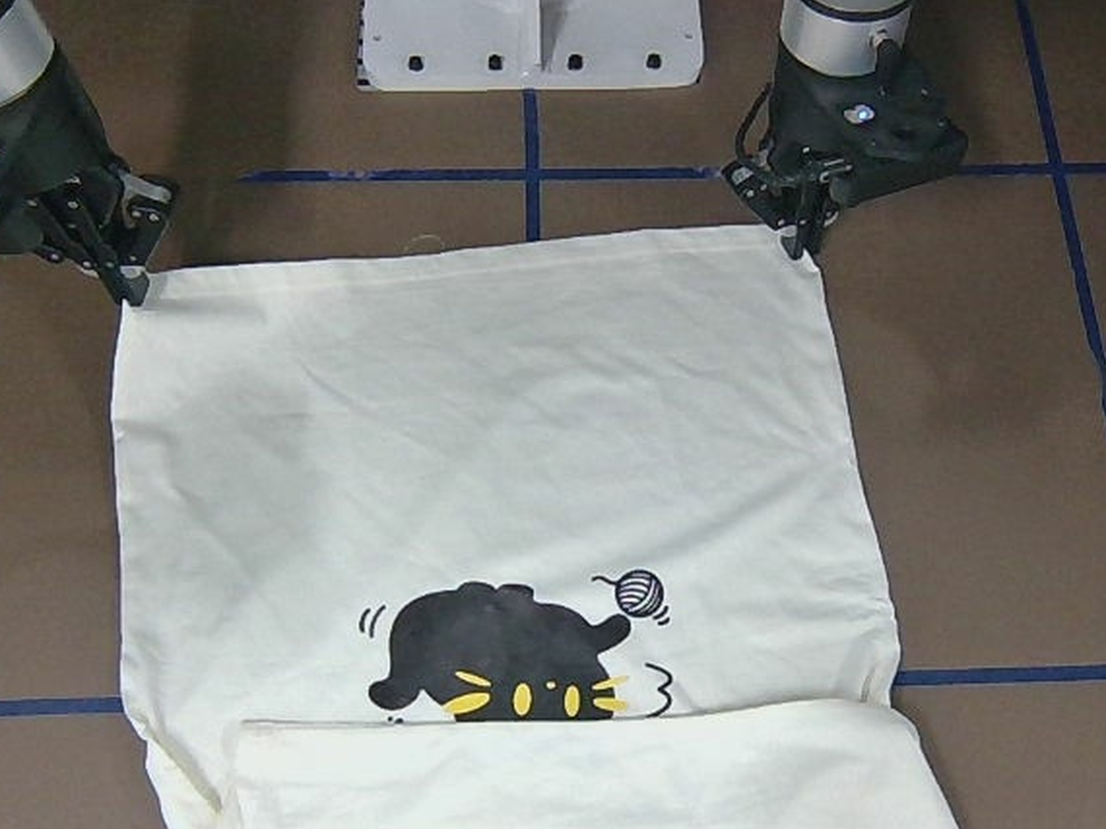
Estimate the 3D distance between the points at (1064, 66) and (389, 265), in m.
0.560
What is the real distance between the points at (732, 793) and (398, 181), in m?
0.512
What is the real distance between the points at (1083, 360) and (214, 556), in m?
0.614
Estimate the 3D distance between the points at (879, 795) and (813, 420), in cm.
26.8
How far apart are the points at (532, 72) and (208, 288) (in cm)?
30.0
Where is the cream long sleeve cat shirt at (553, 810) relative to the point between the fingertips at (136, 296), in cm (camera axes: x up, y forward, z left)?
-31.7, -6.5, -27.2
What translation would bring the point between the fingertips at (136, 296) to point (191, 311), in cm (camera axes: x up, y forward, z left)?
-0.5, 3.2, -2.4
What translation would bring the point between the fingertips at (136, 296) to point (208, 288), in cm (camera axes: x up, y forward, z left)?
1.3, 4.5, -3.2
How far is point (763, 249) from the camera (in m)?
0.974
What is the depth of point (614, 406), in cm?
91.8
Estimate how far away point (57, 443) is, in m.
0.888
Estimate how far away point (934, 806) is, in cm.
78.5
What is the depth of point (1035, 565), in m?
0.884
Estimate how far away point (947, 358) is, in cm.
95.4
